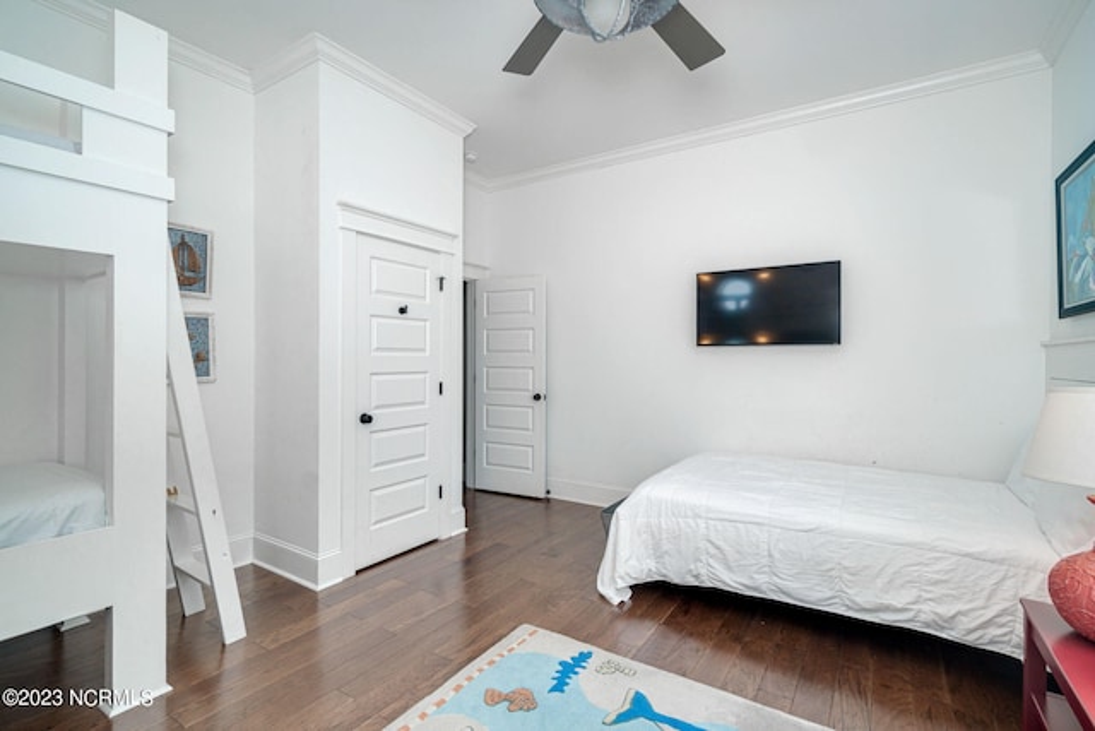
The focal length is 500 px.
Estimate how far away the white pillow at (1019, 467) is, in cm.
257.6
